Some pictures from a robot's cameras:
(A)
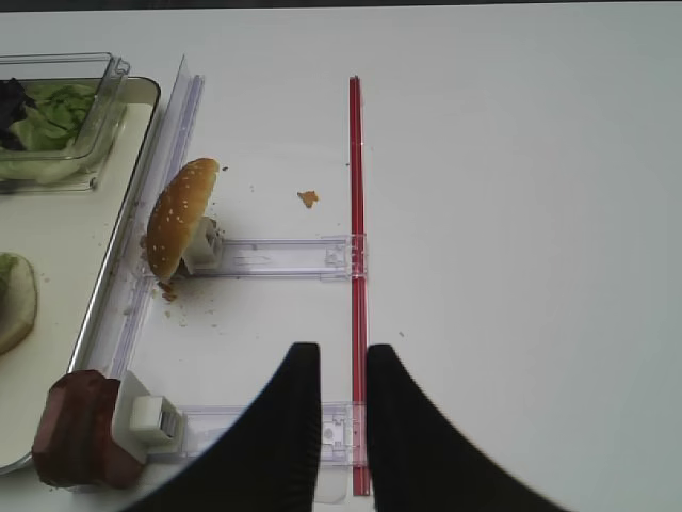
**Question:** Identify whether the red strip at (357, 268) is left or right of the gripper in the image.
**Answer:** right

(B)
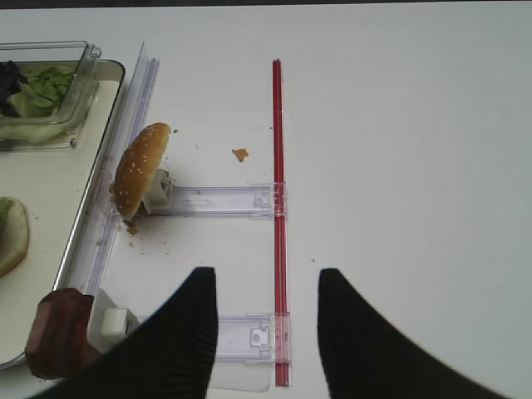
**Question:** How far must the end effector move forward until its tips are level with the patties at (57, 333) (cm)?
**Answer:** 12.3 cm

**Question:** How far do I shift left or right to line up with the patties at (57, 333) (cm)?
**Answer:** left: 14.1 cm

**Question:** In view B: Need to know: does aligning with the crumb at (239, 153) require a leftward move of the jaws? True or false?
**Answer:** true

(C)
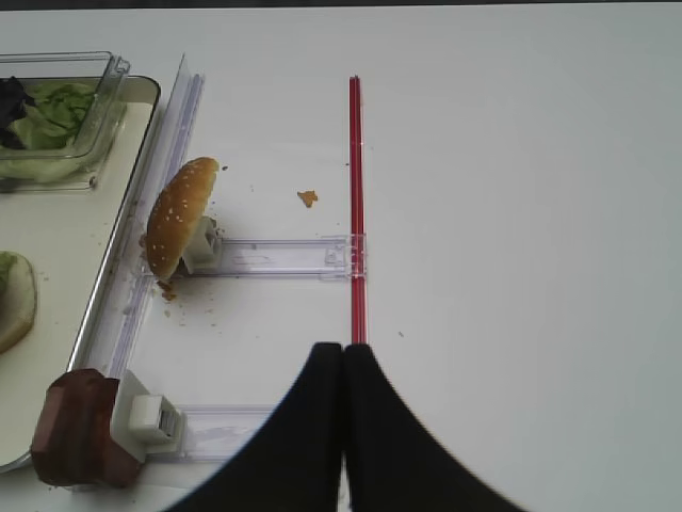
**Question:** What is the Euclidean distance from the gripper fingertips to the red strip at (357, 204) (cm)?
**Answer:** 32.9 cm

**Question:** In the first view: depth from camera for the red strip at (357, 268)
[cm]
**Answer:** 40.2 cm

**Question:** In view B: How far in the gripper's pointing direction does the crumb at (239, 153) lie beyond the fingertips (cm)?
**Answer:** 33.1 cm

